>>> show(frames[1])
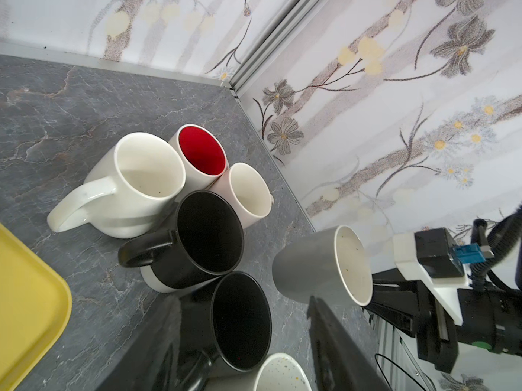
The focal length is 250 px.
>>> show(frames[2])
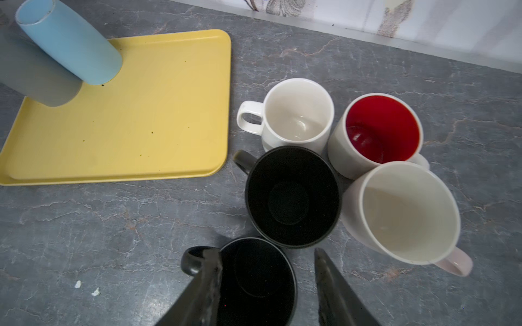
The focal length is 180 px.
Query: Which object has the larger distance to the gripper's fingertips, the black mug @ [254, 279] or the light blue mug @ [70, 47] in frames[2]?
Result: the light blue mug
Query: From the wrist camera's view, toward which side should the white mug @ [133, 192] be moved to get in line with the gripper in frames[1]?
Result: right
